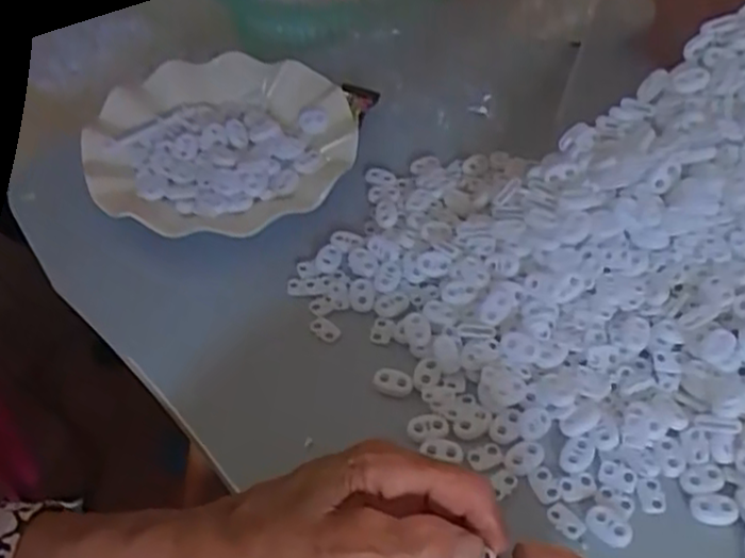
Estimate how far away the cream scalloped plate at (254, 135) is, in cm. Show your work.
Opposite edges: (81, 144), (358, 144)
Real size ≈ 19.4 cm
Size in pixels = 358 − 81 = 277 px
Focal length ≈ 790 px
Depth = focal length × real size / size in pixels = 790 × 19.4 / 277 = 55.3 cm
